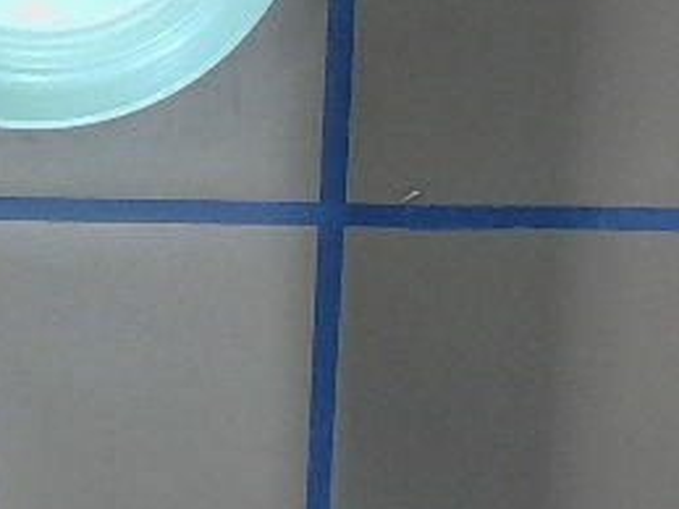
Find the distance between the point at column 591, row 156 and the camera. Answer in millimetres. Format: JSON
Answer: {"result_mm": 461}
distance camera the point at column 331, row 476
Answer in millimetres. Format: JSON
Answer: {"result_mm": 524}
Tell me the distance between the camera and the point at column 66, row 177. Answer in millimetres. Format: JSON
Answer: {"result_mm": 456}
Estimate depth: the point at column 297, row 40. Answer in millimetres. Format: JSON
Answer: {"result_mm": 435}
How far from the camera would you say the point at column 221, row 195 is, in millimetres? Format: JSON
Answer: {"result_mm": 463}
